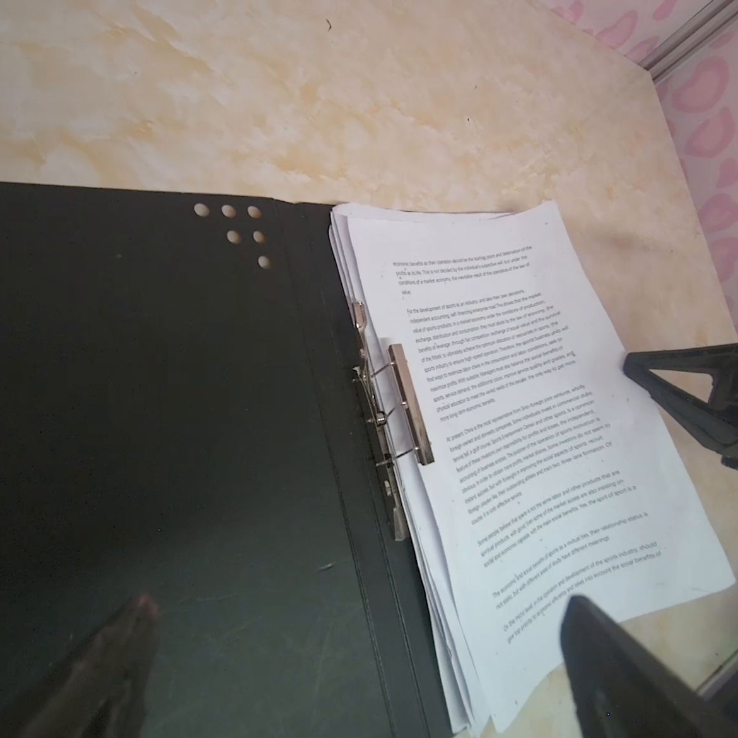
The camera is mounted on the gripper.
Horizontally, the metal clip near <410, 405> is offset from the gripper to the right.
The along-axis distance from the fingertips to the metal clip near <410, 405> works out to 0.153 m.
